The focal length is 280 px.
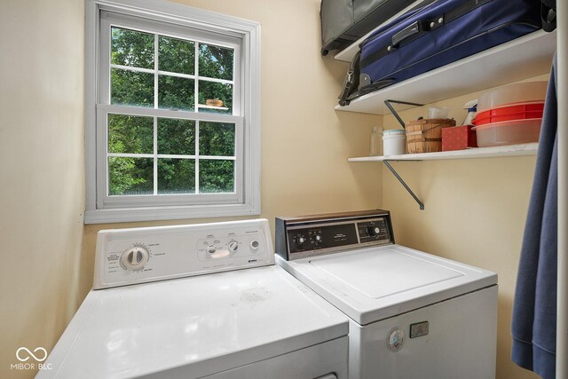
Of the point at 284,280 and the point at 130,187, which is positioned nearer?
the point at 284,280

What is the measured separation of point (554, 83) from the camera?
0.64 metres

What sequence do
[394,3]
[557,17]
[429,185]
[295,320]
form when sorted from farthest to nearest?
1. [429,185]
2. [394,3]
3. [295,320]
4. [557,17]

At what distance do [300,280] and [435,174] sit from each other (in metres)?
1.10

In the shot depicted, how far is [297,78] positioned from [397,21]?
680mm

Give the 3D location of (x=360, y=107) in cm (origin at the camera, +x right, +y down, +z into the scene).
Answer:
(52, -55, 186)

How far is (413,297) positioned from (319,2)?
1858mm

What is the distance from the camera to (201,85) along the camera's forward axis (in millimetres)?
1665

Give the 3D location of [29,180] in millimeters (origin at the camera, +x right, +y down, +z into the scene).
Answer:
(-729, -25, 795)

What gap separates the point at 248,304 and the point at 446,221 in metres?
1.29

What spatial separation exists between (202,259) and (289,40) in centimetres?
142

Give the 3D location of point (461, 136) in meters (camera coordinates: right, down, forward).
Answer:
(0.77, -0.23, 1.20)

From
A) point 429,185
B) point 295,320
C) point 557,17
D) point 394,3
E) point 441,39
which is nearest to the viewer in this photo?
point 557,17

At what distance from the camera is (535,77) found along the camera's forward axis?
1.21 m

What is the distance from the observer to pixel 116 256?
117 cm

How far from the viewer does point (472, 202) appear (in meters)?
1.50

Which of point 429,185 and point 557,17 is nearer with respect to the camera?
point 557,17

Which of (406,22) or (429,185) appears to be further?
(429,185)

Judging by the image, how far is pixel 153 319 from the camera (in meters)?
0.88

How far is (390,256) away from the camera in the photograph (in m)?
1.47

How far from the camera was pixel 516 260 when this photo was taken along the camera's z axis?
1.32m

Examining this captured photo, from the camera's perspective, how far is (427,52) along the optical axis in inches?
45.4

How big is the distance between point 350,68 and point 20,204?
64.8 inches
